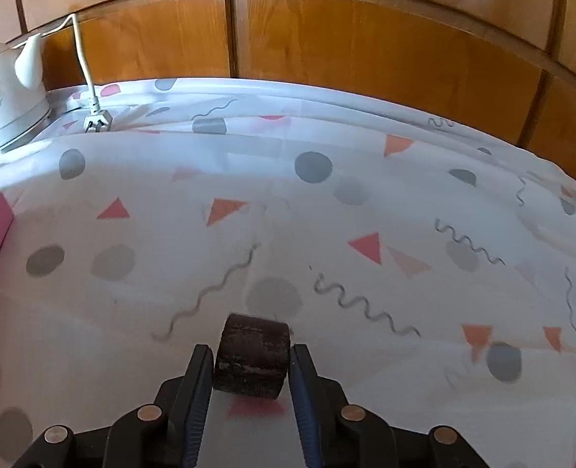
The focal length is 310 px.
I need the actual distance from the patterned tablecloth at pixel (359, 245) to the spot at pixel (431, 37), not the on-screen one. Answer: 27.1cm.
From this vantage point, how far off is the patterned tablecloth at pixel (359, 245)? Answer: 20.5cm.
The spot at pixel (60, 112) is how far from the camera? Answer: 36.7cm.
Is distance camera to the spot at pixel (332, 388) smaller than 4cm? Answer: No.
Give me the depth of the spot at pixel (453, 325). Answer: 16.5cm.
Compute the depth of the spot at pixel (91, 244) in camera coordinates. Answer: 18.2cm.
